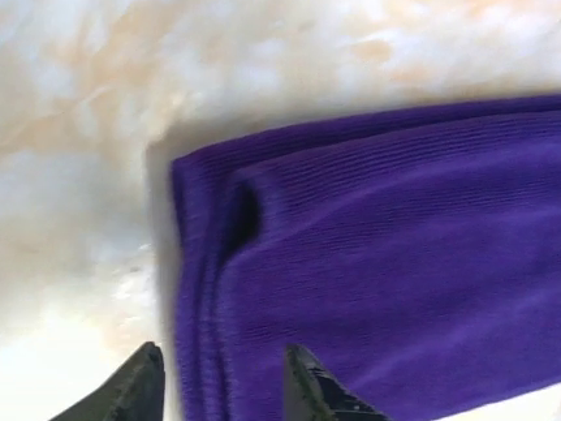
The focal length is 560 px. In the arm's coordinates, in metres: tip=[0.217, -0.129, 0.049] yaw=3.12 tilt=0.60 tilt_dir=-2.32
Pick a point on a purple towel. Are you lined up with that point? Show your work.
Purple towel: pixel (464, 243)
Spot straight below the gripper: (176, 303)
Gap right in the image ~ 0.118 m
Gap up in the image ~ 0.004 m
Image right, in the arm's axes = (cos(yaw), sin(yaw)) = (cos(3.12), sin(3.12)) = (-1.000, 0.022)
Image up, in the arm's axes = (-sin(yaw), cos(yaw)) = (-0.022, -1.000)
Move = gap right * image right + gap up * image up = 0.118 * (-1.000, 0.022) + 0.004 * (-0.022, -1.000) = (-0.118, -0.001) m
Goal = tip + move = (0.217, -0.129) + (-0.118, -0.001) = (0.099, -0.130) m
Length of the move = sqrt((-0.118)**2 + (-0.001)**2) = 0.118 m
Lined up (within 0.02 m)? 0.118 >= 0.02, so no
